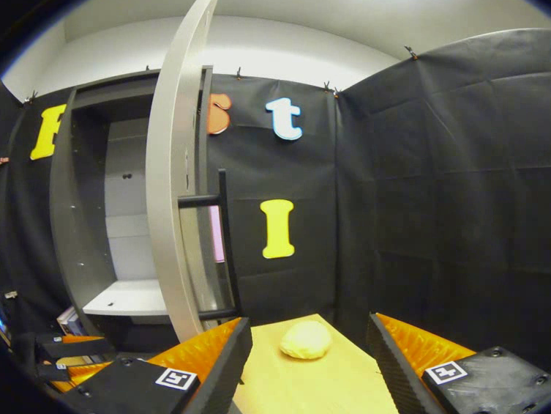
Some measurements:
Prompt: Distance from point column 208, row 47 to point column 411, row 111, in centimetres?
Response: 118.9 centimetres

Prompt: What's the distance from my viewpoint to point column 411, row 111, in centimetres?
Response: 79.8 centimetres

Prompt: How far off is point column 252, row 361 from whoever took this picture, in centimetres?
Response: 62.9 centimetres

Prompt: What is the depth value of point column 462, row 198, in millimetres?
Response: 625 millimetres

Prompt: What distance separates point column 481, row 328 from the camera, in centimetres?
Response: 48.1 centimetres

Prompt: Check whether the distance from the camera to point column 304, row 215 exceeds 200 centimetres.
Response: No

